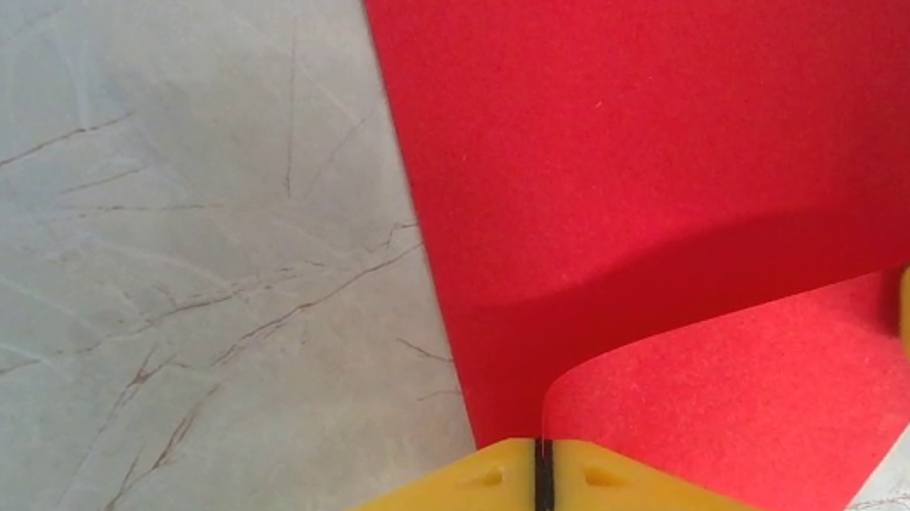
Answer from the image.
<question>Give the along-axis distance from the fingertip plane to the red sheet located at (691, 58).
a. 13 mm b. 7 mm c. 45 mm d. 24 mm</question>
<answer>c. 45 mm</answer>
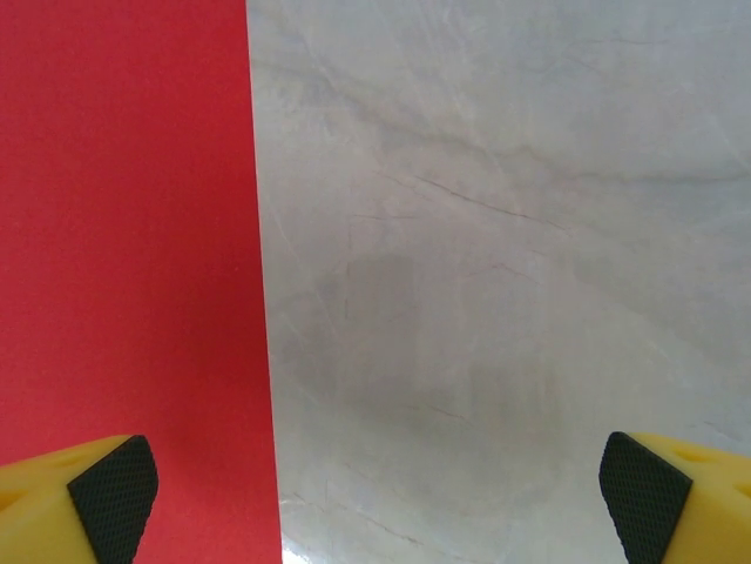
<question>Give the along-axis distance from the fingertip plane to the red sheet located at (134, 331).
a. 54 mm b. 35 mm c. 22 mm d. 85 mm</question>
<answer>b. 35 mm</answer>
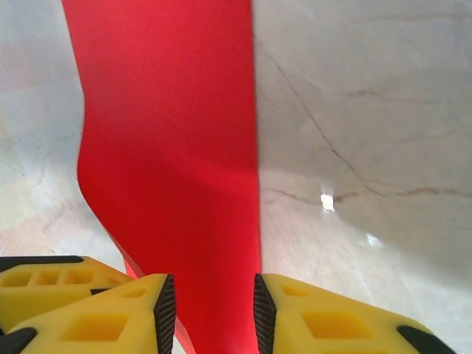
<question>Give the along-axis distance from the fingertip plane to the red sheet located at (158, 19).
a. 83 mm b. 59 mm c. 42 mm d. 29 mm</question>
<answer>b. 59 mm</answer>
